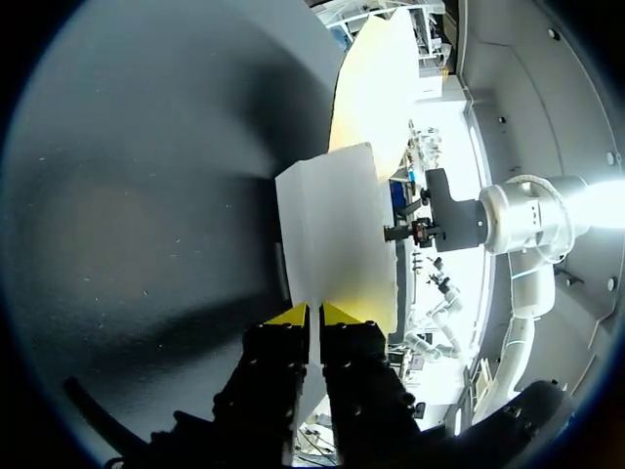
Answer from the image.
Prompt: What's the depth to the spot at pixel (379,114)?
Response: It's roughly 156mm from the lens.

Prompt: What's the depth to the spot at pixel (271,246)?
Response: It's roughly 141mm from the lens.

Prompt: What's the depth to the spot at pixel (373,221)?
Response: It's roughly 107mm from the lens.

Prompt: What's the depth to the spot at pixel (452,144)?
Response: It's roughly 3828mm from the lens.

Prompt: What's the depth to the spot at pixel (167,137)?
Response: It's roughly 75mm from the lens.

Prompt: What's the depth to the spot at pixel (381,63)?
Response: It's roughly 111mm from the lens.

